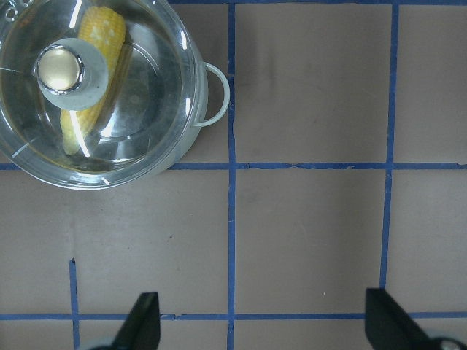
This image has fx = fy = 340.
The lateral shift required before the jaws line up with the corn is 17 centimetres to the left.
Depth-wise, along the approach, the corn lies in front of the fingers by 25 centimetres.
